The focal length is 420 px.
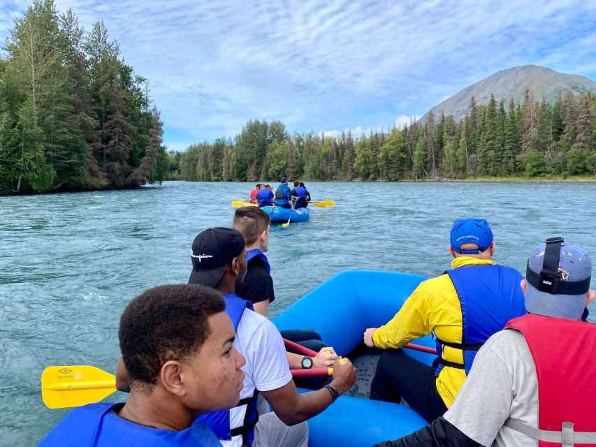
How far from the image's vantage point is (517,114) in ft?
168

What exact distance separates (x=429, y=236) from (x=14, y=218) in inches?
453

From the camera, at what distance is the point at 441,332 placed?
170 centimetres

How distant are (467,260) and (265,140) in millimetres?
75753

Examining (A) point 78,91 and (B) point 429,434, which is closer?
(B) point 429,434

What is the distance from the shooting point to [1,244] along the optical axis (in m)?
8.23

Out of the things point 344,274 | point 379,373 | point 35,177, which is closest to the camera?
point 379,373

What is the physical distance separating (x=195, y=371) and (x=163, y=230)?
10316 mm

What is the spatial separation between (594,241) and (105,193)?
2446cm

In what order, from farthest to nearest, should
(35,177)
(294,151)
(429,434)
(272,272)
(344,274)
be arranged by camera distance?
1. (294,151)
2. (35,177)
3. (272,272)
4. (344,274)
5. (429,434)

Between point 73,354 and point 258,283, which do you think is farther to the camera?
point 73,354

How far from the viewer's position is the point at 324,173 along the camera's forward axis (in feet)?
217

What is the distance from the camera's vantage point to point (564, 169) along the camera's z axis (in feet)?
137

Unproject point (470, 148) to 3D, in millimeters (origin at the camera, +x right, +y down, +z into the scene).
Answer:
(22015, -9581, 53000)

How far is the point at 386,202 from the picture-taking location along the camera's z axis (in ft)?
65.5

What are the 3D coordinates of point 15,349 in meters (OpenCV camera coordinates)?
(-2.53, 1.13, 3.72)

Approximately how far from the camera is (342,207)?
17594 mm

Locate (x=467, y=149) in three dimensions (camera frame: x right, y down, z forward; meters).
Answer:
(21.33, -9.39, 52.41)

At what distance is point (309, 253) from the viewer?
8250mm

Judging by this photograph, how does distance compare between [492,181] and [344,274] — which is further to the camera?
[492,181]

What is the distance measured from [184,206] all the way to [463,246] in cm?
1706

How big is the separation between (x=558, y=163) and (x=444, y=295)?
158ft

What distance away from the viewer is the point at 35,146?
2147 cm
